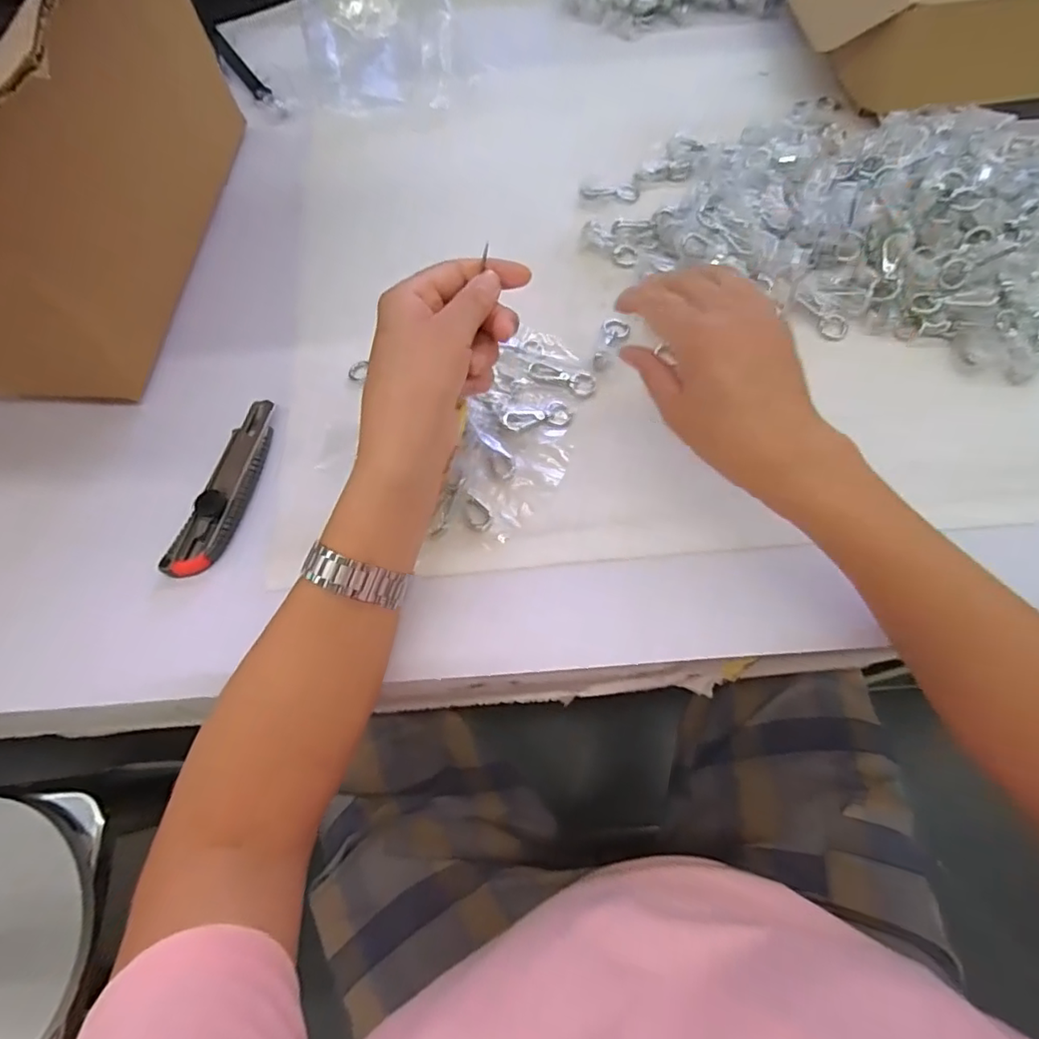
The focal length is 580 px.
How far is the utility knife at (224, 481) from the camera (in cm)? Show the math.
Edge pixels: (273, 402), (175, 578)
Real size across the line of sight ≈ 15.5 cm
Size in the image = √((273 - 175)² + (578 - 402)²) = 201 px
Depth = focal length · real size / size in the image = 580 · 15.5 / 201 = 44.7 cm
